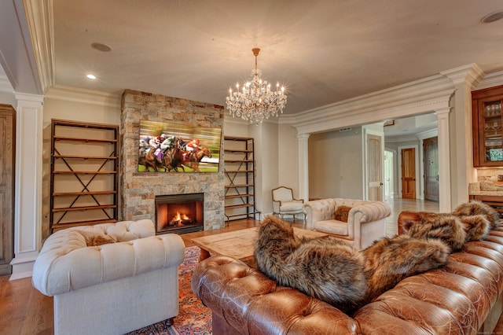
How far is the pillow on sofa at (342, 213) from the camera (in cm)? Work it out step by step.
Opposite edges: (344, 205), (339, 221)
Actual span ≈ 28.1 cm
Apparent span = √((344 - 339)² + (221 - 205)²) = 17 px
Focal length ≈ 250 px
Depth = focal length × actual span / apparent span = 250 × 28.1 / 17 = 413.2 cm
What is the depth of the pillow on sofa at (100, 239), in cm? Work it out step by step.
Opposite edges: (85, 239), (116, 241)
Actual span ≈ 26.9 cm
Apparent span = √((116 - 85)² + (241 - 239)²) = 31 px
Depth = focal length × actual span / apparent span = 250 × 26.9 / 31 = 216.9 cm
